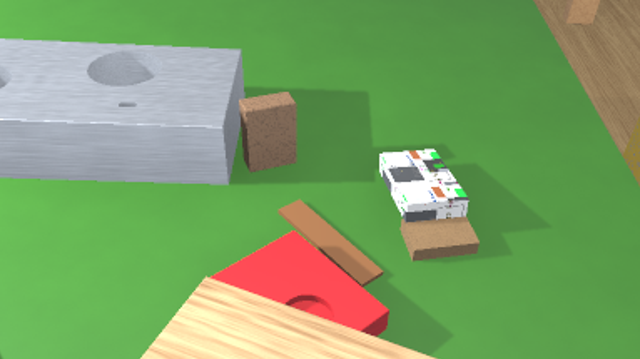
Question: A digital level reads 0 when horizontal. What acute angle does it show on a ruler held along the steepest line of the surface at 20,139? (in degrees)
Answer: 90

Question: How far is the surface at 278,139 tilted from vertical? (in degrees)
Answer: 0

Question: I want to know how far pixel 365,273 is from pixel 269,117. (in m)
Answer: 0.134

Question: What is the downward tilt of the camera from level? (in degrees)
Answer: 39

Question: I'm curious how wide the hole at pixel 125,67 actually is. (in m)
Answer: 0.054

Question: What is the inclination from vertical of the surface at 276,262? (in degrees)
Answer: 90

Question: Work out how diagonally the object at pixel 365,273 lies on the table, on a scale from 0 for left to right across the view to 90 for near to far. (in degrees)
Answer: 52

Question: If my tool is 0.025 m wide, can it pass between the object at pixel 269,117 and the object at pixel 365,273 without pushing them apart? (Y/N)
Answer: Y

